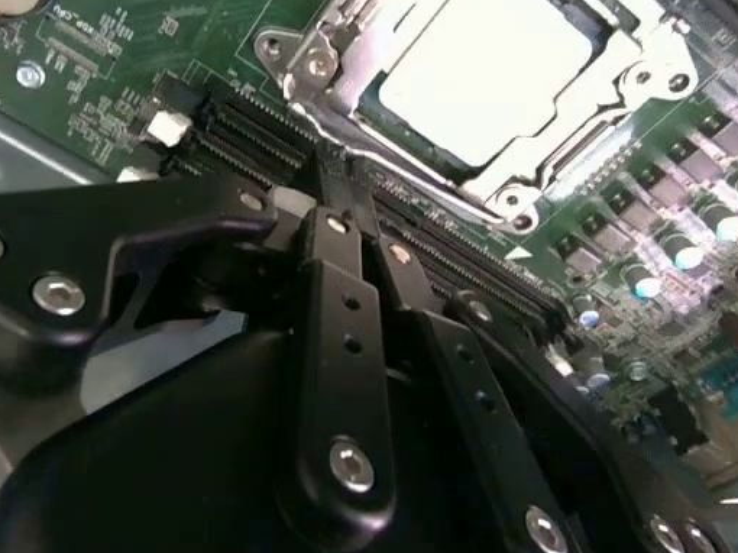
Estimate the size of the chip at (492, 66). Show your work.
Physical span ≈ 4.3 cm
Edge pixels: (432, 141), (546, 0)
Span in the image = sqrt((546 - 432)^2 + (141 - 0)^2) = 181 px
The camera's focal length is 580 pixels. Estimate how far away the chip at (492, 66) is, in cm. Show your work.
Depth = focal length * physical span / span in the image = 580 * 4.3 / 181 = 13.8 cm
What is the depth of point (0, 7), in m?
0.147
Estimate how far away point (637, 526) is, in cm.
7.6
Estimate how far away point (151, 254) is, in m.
0.090
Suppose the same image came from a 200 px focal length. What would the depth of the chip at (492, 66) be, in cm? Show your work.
Depth = focal length * physical span / span in the image = 200 * 4.3 / 181 = 4.8 cm
